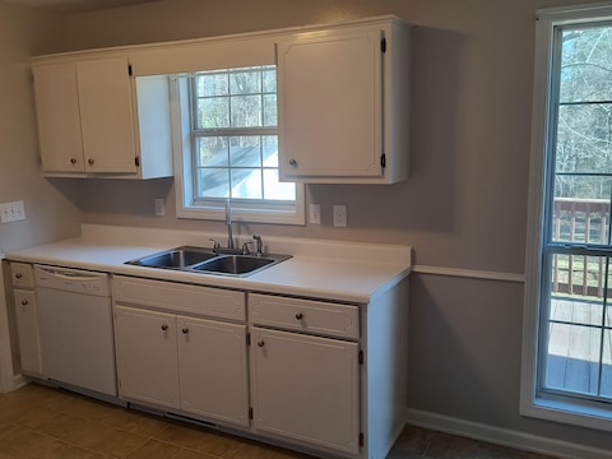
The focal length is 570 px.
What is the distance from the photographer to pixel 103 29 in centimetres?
363

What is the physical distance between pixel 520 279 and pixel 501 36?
1.14 metres

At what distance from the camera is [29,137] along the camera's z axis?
3.61 m

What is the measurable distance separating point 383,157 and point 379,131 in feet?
0.39

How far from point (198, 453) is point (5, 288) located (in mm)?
1644

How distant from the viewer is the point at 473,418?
295 cm

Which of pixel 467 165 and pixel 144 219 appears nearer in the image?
pixel 467 165

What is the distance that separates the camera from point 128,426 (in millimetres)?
3101

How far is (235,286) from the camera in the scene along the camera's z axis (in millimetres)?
2714

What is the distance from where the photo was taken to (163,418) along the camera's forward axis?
10.4ft

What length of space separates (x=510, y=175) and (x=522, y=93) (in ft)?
1.23

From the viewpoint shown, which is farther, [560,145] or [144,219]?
[144,219]

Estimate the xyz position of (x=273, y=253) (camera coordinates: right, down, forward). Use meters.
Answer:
(-0.19, 0.14, 3.30)

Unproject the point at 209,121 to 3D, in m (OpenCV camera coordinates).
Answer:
(-0.59, -0.66, 3.51)

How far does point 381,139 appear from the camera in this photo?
8.72 feet

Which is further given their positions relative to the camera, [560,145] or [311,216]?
[311,216]

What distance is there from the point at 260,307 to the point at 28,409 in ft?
5.53

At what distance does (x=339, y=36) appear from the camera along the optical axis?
2647 mm

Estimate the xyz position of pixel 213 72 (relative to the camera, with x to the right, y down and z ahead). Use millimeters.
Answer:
(-499, -850, 3087)

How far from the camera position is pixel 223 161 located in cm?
352

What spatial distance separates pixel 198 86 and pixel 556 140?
2.06 metres
